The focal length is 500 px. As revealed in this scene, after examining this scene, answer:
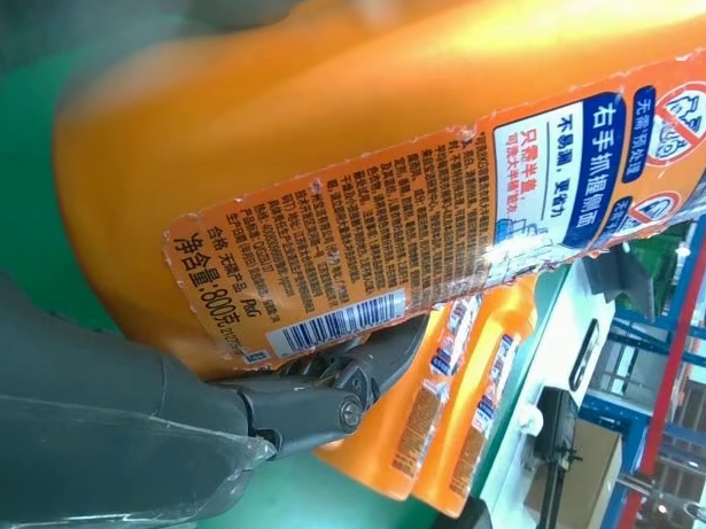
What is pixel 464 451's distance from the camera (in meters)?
0.481

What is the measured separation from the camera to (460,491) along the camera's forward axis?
484 mm

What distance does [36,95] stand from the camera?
0.184 metres

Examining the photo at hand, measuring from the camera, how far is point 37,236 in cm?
19.8

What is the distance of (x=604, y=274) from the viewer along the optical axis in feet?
3.117

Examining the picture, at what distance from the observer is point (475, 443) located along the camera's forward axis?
48.9 cm

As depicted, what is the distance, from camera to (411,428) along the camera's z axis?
0.376m

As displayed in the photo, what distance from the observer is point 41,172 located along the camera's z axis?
19.3 cm

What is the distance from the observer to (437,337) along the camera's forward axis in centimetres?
38.7
